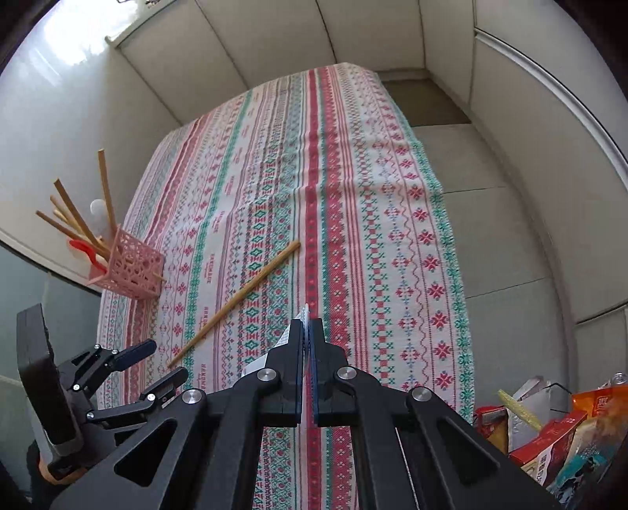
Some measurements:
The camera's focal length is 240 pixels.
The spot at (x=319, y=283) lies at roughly 24.9 cm from the camera.
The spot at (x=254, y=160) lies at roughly 36.3 cm from the camera.
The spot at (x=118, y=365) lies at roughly 16.3 cm from the camera.
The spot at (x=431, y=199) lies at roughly 24.0 cm from the camera.
